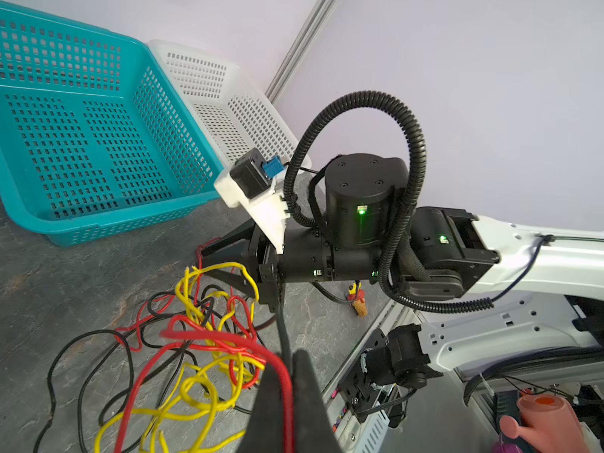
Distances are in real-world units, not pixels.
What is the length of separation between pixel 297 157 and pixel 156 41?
0.501m

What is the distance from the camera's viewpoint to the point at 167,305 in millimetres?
358

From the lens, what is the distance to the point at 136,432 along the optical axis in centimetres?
27.6

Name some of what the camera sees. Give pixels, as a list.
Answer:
- thin red plastic-sheathed cable (228, 347)

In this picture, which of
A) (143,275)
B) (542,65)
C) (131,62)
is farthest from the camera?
(542,65)

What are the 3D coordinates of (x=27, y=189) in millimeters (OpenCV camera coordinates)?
(-364, -46, 308)

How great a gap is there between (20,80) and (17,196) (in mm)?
293

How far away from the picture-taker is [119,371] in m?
0.291

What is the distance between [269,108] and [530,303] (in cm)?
61.2

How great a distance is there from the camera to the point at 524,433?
654 mm

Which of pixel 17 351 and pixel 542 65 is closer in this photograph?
pixel 17 351

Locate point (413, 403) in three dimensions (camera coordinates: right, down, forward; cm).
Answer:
(23.9, 35.9, 57.9)

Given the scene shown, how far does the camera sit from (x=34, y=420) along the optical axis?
0.765ft

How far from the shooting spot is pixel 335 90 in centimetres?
77.6

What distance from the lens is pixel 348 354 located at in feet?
1.745

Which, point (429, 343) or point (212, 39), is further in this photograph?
point (212, 39)

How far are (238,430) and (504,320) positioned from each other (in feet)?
1.275

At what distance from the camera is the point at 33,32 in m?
0.348
